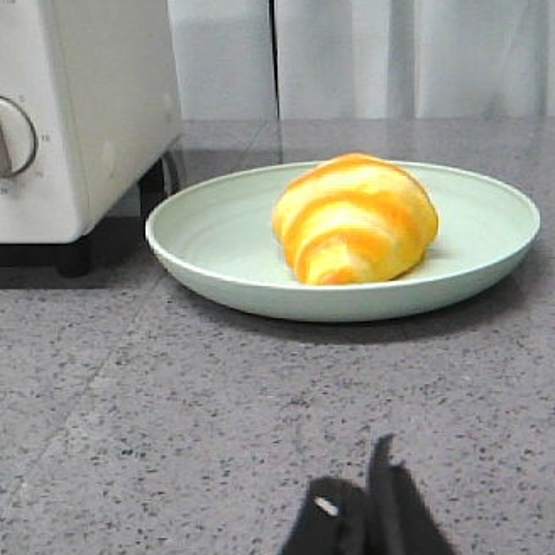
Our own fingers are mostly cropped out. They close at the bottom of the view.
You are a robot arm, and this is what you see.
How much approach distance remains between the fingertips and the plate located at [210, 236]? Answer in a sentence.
The along-axis distance from the fingertips to the plate located at [210, 236] works out to 13.4 inches.
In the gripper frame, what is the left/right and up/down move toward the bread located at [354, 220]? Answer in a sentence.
To line the gripper up with the bread located at [354, 220] in its own frame, it should move 0.1 inches left and 1.0 inches down.
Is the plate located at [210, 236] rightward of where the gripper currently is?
No.
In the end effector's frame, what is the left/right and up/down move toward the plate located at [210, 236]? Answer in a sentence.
Aligning the claw with the plate located at [210, 236] in the gripper's frame takes 3.1 inches left and 2.0 inches down.
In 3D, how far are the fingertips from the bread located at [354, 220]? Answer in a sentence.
The bread located at [354, 220] lies roughly 10.9 inches from the fingertips.
